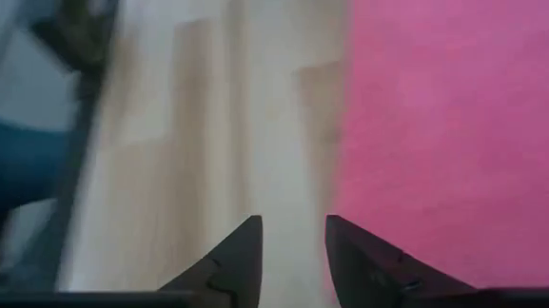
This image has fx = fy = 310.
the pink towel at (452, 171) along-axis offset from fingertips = 51 millimetres
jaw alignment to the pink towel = 84 millimetres to the right and 1 millimetre up
